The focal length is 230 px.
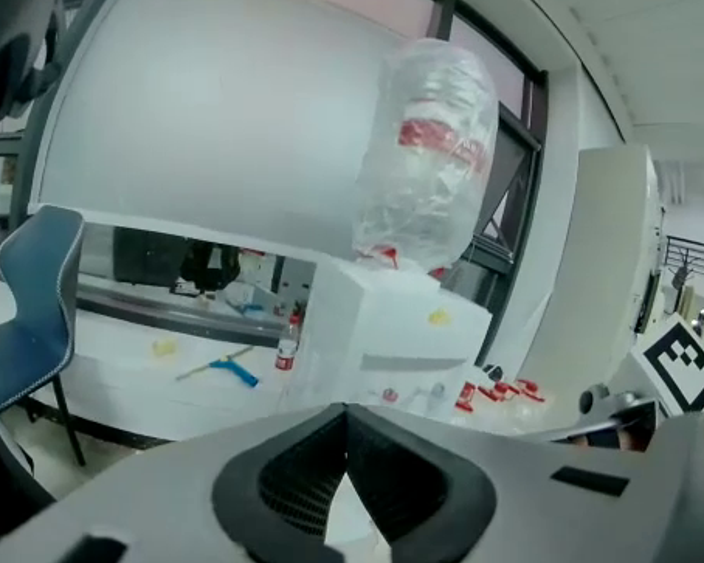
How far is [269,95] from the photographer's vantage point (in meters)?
0.77

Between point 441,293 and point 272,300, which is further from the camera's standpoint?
point 272,300

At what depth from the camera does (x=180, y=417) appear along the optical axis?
23.35 inches

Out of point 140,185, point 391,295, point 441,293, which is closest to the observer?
point 391,295

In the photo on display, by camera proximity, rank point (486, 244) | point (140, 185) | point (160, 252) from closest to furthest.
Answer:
point (140, 185) < point (160, 252) < point (486, 244)

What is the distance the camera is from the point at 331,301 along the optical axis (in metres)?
0.38

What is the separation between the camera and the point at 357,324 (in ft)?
1.03

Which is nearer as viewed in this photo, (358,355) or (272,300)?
(358,355)

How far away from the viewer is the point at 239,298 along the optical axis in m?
1.22

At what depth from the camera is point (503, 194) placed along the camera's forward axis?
1322 mm

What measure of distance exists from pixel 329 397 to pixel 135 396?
705 mm

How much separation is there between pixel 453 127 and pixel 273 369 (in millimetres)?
863

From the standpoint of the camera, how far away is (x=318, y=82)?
811 mm

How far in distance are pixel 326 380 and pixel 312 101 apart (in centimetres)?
102.9

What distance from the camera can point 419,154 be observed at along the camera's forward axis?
0.35m

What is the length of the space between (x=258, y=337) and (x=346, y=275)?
723 millimetres

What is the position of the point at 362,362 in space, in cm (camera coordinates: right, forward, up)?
(1.6, 33.8, -12.1)

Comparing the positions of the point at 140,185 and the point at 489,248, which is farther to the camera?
the point at 489,248

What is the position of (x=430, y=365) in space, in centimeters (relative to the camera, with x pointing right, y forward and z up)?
(14.8, 41.4, -15.7)

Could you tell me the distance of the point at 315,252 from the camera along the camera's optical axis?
3.248 feet

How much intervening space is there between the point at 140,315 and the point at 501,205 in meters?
2.05

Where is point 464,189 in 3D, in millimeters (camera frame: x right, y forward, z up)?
(198, 377, 161)

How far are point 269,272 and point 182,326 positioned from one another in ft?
1.84
